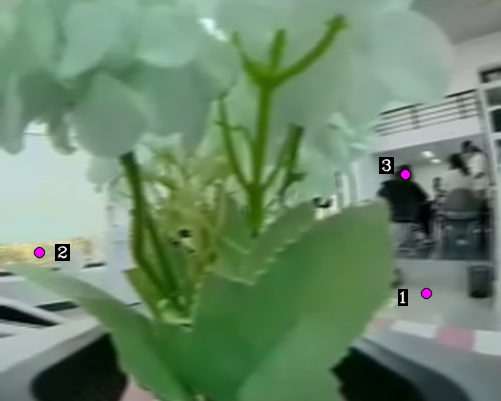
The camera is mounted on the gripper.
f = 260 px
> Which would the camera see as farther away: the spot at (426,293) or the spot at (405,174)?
The spot at (405,174).
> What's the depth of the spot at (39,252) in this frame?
2.41 meters.
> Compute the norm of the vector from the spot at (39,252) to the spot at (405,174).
4.72 meters.
